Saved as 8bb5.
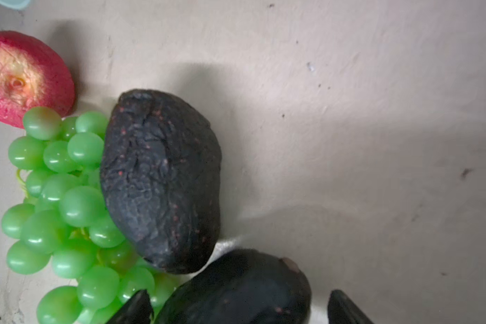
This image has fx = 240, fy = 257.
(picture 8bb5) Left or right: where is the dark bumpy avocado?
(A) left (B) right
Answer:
(A)
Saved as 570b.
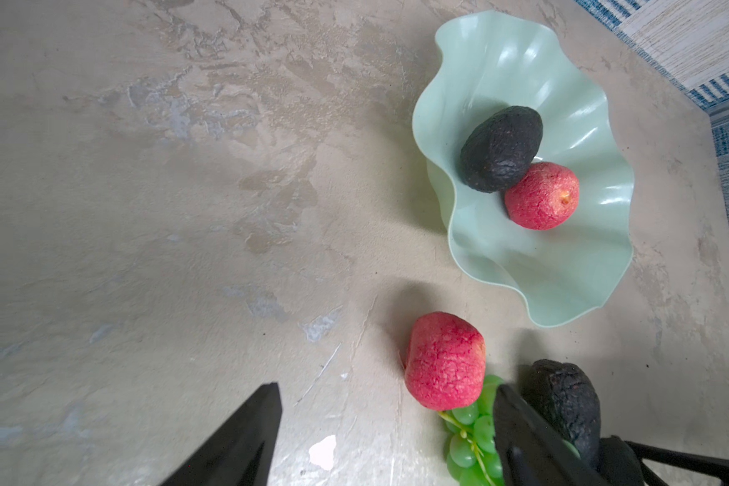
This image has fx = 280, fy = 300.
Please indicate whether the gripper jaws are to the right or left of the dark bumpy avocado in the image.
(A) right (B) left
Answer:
(B)
